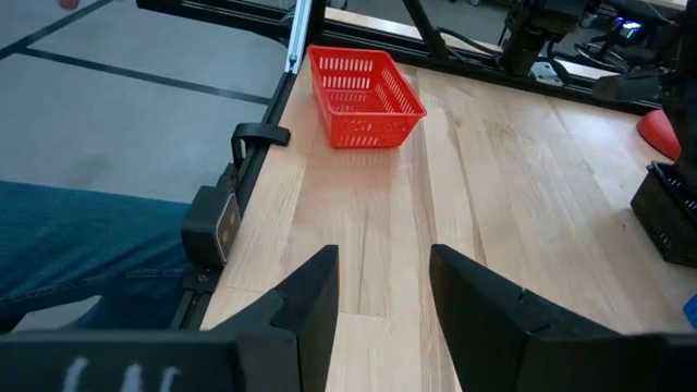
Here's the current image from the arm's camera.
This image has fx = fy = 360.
Does the black basket @ (664, 201) appear on the right-hand side relative to the gripper?
=> Yes.
How far to the left or right of where the gripper is pointing is the red basket @ (356, 97)?
=> Approximately 4 mm left.
I want to point straight at the red basket @ (356, 97). In my camera view, up or down?
=> Up.
Depth estimate for the red basket @ (356, 97), please.
=> It's about 489 mm away.
